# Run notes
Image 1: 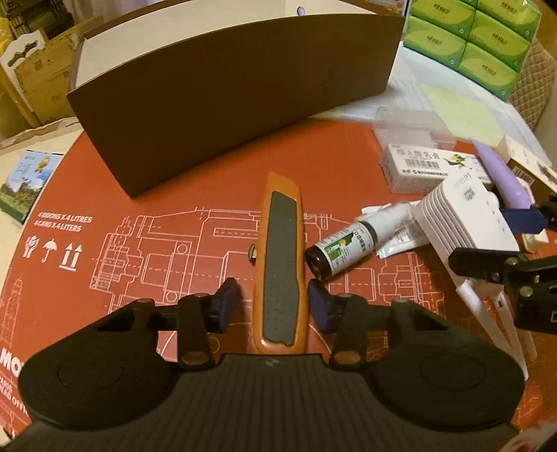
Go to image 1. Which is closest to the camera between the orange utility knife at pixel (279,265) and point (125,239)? the orange utility knife at pixel (279,265)
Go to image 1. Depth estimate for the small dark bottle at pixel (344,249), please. ~0.158 m
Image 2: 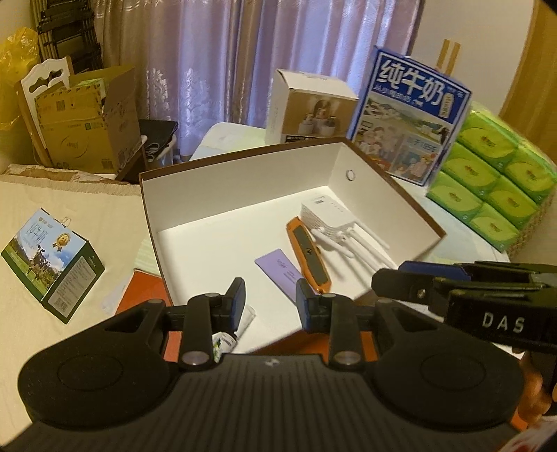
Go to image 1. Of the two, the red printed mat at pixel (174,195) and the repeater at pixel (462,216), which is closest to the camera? the repeater
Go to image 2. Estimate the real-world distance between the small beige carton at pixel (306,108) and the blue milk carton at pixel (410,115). ~0.242 m
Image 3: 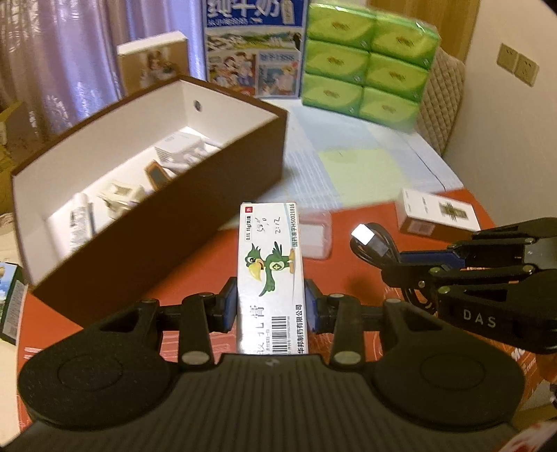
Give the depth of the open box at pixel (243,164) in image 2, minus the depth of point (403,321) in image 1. 0.291 m
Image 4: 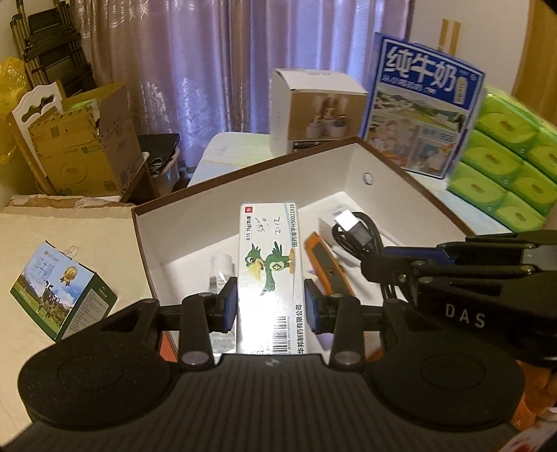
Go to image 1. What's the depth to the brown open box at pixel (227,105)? ~0.194 m
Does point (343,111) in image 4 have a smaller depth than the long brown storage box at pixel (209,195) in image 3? no
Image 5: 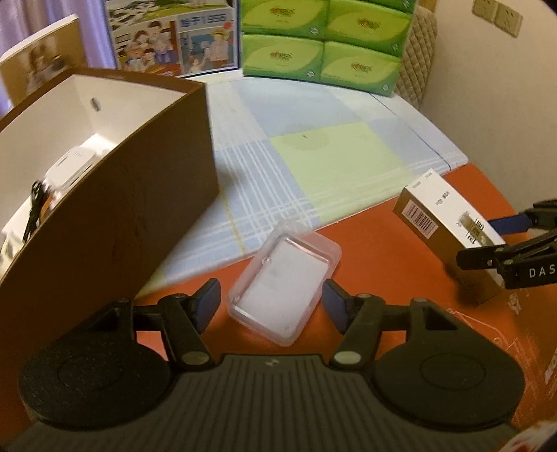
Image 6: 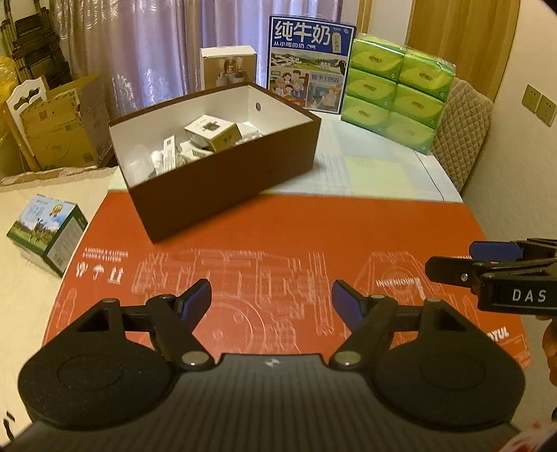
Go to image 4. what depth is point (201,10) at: ~0.944 m
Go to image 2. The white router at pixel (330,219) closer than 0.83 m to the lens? yes
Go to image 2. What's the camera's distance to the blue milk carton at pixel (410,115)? ~0.461 m
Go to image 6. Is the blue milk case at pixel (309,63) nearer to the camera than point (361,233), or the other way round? point (361,233)
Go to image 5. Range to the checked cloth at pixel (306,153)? ~0.289 m
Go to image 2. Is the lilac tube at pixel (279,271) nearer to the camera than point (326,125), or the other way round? the lilac tube at pixel (279,271)
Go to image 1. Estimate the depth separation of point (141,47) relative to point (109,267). ~0.110 m
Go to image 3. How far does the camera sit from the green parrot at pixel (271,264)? ~0.148 m
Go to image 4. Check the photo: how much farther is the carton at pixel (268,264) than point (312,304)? ~0.034 m
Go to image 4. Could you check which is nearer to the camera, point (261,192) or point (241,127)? point (261,192)
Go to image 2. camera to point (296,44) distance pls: ~1.129 m
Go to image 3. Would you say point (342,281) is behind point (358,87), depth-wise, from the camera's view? no
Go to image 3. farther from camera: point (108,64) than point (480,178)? yes
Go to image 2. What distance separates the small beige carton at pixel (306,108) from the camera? ~0.414 m
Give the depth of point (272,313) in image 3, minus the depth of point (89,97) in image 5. -0.106 m
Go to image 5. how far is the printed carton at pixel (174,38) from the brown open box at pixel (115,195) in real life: ~0.360 m
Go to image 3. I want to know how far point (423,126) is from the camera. ~0.750 m
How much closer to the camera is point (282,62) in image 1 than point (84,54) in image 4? 0.863 m
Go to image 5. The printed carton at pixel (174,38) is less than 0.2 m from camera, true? no
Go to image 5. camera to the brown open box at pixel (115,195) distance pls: ~0.126 m
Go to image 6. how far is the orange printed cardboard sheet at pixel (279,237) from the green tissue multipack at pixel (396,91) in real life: ~0.477 m
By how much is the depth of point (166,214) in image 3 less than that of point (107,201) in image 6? 0.203 m
